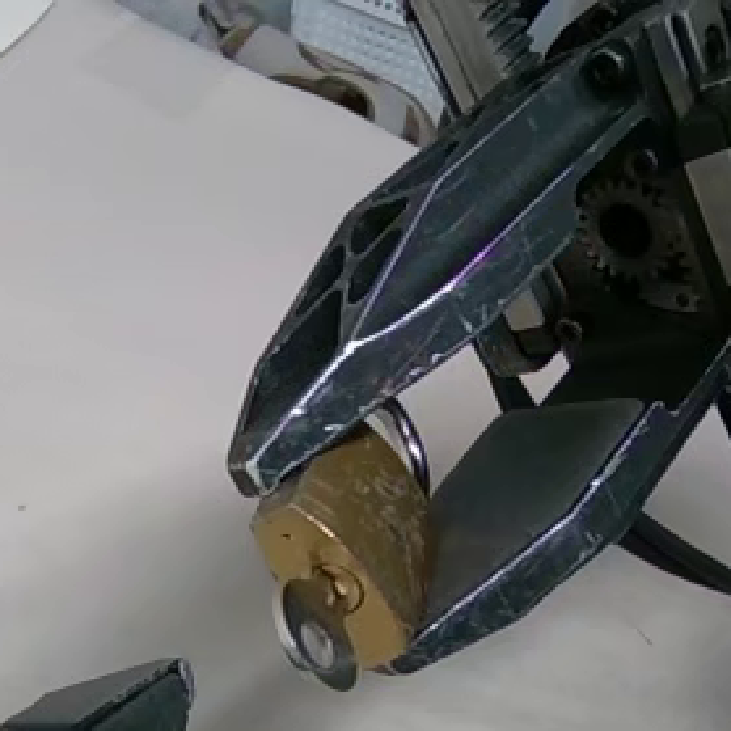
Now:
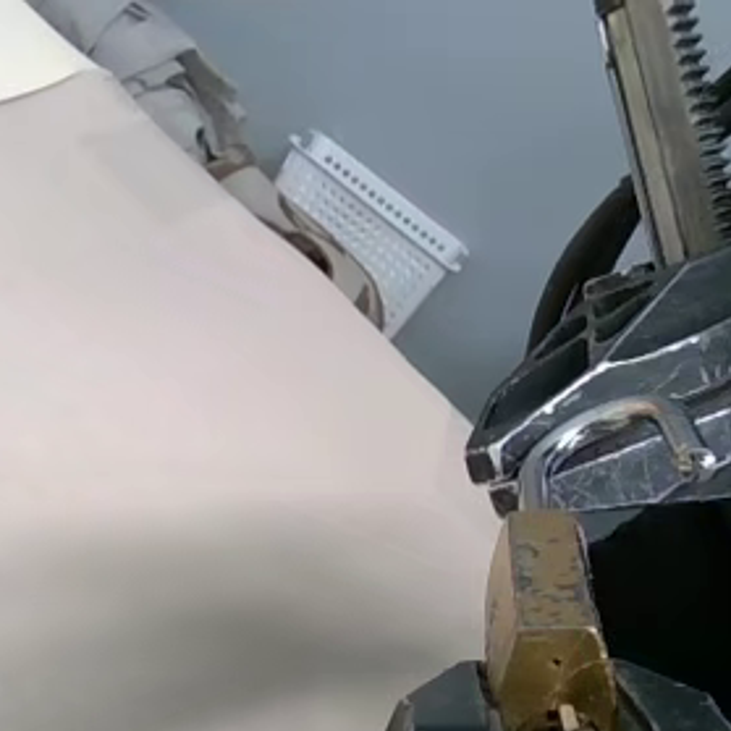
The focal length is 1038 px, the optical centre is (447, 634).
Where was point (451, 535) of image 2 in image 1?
hidden
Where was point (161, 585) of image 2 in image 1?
hidden
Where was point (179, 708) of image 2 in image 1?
hidden
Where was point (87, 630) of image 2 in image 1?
[216, 517]
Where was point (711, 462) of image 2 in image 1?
moved
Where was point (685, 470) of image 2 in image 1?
moved
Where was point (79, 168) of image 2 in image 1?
[90, 93]
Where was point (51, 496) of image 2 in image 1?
[151, 409]
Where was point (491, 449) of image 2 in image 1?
moved
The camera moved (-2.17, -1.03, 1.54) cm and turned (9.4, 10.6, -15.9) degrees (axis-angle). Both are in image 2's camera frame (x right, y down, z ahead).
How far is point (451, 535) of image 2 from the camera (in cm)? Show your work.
Same point in image 1: hidden, so can't triangulate
Estimated depth ≈ 52.7 cm
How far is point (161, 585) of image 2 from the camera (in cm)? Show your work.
Same point in image 1: hidden, so can't triangulate
Estimated depth ≈ 32.3 cm
